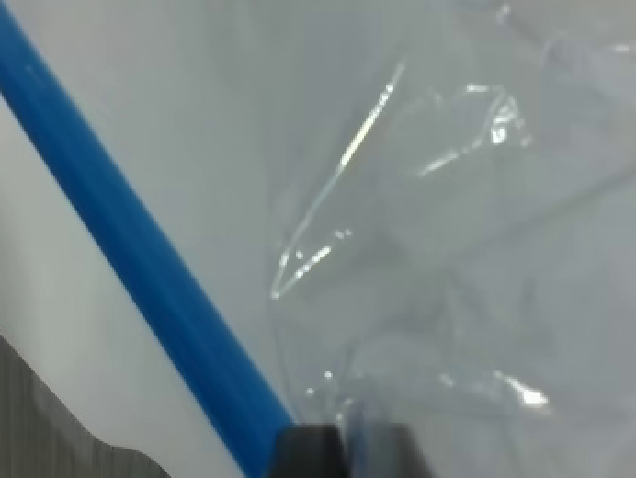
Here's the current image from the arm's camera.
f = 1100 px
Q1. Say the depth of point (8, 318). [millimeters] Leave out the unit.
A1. 515

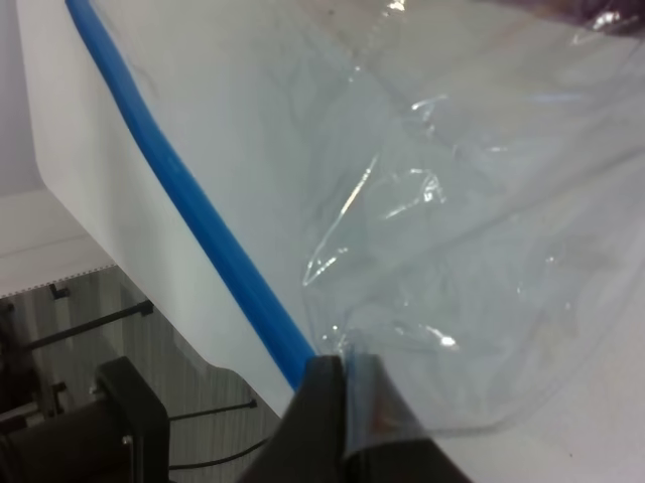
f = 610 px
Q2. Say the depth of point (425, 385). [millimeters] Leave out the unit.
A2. 297

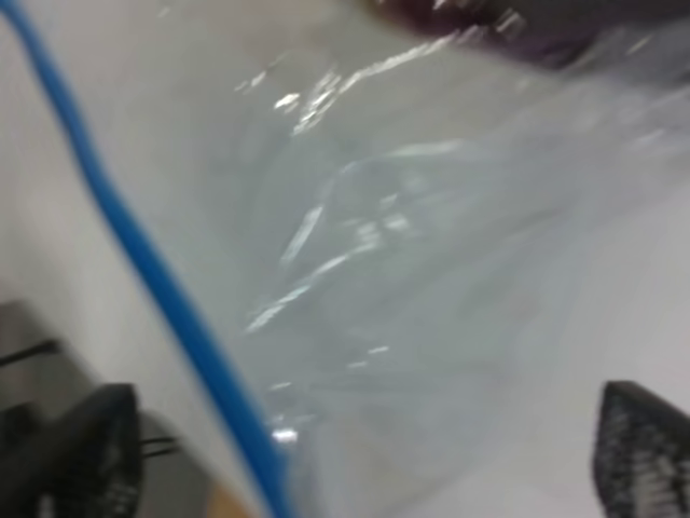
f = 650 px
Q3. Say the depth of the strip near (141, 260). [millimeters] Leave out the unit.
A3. 413

